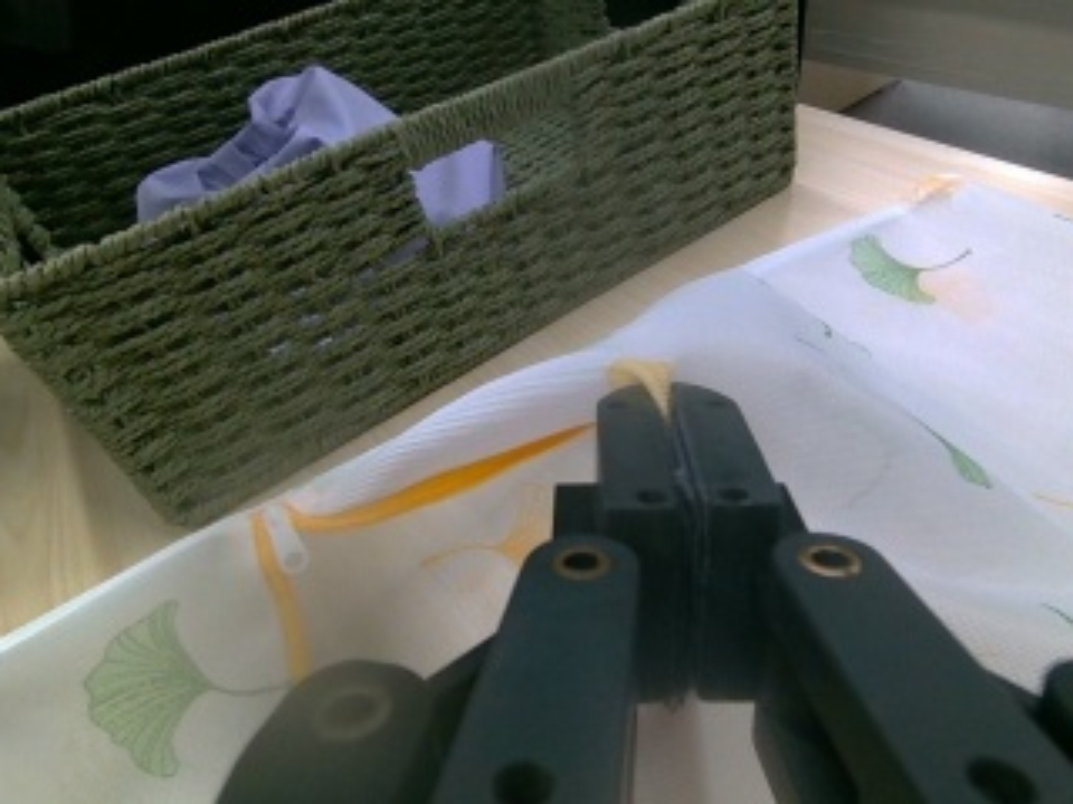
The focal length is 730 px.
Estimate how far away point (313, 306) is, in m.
0.293
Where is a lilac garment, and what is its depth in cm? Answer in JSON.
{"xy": [313, 108], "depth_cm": 38.5}
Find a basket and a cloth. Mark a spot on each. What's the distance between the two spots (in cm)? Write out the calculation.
Basket: at (229, 326), depth ~ 27.7 cm
Cloth: at (1014, 383), depth ~ 29.0 cm
Offset in the image plane ~ 30.8 cm
Depth offset = 29.0 - 27.7 = 1.3 cm
Straight-line distance = sqrt(offset in the image plane**2 + depth offset**2) = sqrt(30.8**2 + 1.3**2) = 30.8 cm
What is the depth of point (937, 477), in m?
0.245
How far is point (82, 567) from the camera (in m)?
0.302
